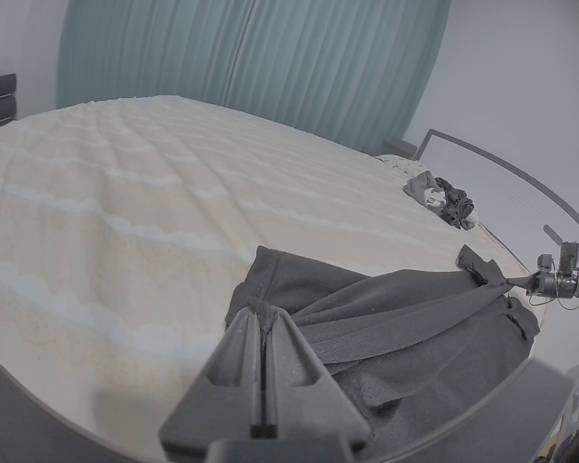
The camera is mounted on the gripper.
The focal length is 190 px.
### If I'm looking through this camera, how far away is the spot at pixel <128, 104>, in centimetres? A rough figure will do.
Approx. 42 cm.

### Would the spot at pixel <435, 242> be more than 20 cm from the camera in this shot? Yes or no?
Yes.

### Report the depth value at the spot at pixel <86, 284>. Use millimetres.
Approx. 73 mm.

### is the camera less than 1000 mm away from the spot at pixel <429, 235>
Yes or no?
Yes.

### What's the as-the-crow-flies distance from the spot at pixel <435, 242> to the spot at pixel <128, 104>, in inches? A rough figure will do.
Approx. 37 in.

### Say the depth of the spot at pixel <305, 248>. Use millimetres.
Approx. 191 mm.

